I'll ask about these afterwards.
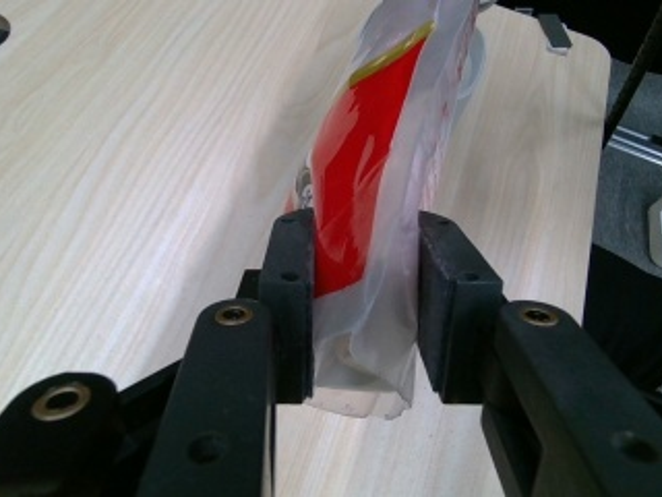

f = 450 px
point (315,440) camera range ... 0.261m
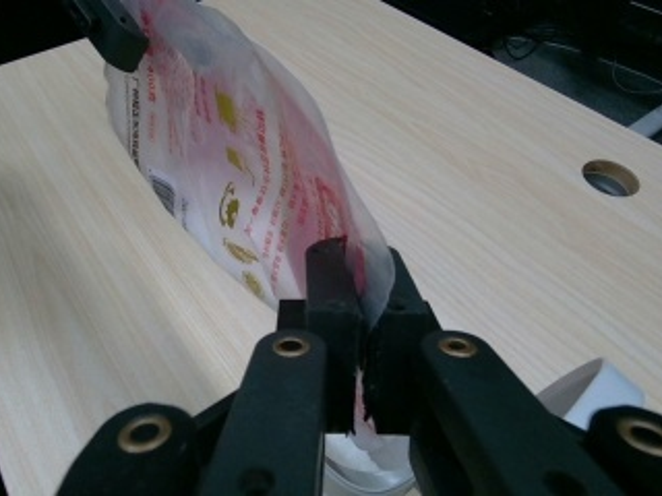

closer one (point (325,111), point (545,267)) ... Point (545,267)
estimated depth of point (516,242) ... 0.374m
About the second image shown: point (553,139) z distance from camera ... 0.459m
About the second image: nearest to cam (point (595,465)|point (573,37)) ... Point (595,465)
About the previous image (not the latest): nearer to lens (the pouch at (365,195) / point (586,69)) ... The pouch at (365,195)
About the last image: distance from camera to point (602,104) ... 1.530m
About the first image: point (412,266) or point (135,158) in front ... Point (412,266)
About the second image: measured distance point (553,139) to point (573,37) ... 1.583m
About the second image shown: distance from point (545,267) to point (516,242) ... 0.029m
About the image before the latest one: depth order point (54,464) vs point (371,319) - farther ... Point (371,319)
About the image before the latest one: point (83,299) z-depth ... 0.281m
